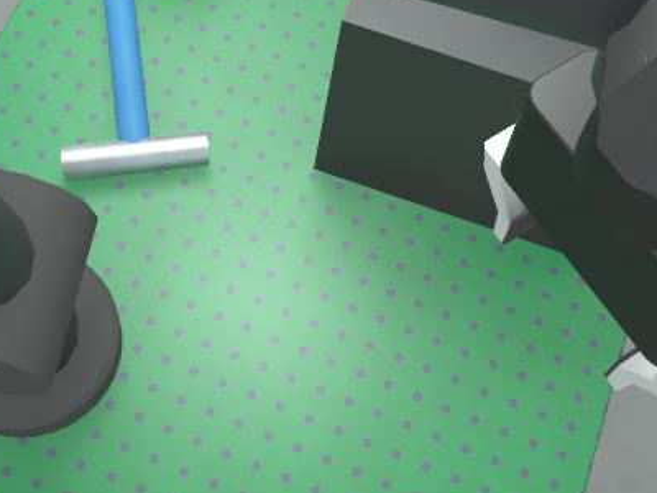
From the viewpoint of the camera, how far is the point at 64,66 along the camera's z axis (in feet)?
2.82

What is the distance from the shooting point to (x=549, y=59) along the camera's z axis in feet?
2.14

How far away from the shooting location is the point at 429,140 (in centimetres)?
74.7

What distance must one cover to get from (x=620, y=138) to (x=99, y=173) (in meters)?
0.60

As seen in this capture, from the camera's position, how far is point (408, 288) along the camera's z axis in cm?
81.8

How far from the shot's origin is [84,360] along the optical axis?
0.74 m

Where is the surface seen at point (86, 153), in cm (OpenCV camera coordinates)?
(-18.3, -7.0, 80.4)

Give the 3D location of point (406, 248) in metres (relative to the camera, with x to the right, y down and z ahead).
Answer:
(0.060, 0.002, 0.829)

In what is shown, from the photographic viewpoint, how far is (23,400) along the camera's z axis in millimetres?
726

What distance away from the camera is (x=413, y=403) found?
2.580 feet

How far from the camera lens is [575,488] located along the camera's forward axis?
0.78 meters

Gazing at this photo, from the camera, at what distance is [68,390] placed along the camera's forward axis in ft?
2.40

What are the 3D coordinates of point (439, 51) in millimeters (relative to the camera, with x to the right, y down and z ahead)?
(67, -118, 645)
